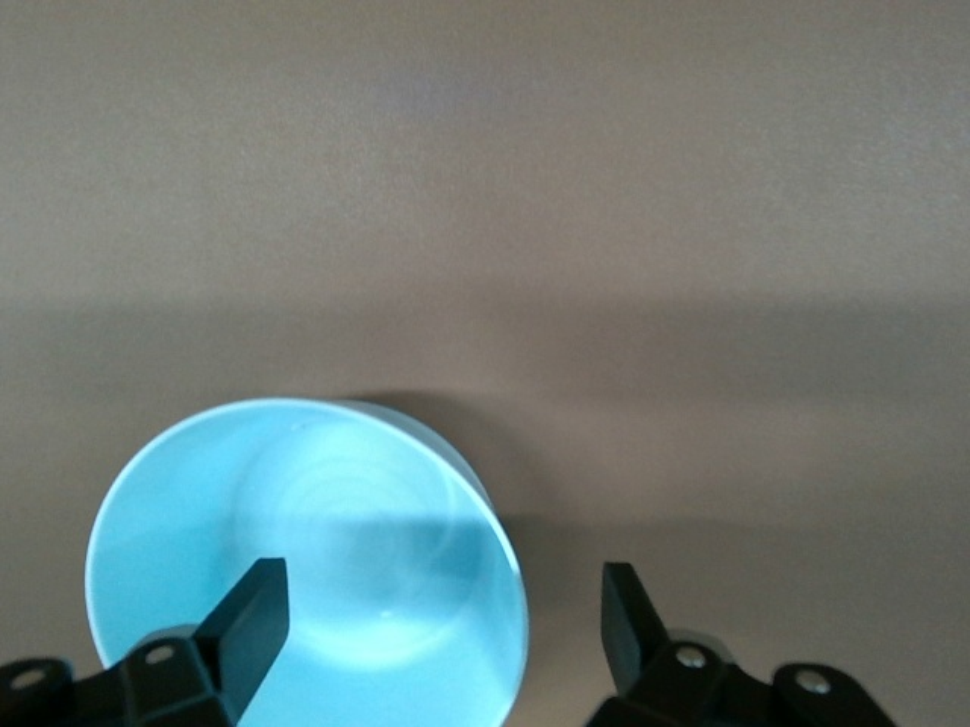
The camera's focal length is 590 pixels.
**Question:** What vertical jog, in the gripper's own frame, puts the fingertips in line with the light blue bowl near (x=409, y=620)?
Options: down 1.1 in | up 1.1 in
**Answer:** down 1.1 in

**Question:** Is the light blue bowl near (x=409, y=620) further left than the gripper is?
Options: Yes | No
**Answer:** Yes

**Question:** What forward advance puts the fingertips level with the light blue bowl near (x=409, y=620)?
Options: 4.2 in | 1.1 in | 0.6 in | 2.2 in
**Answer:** 1.1 in

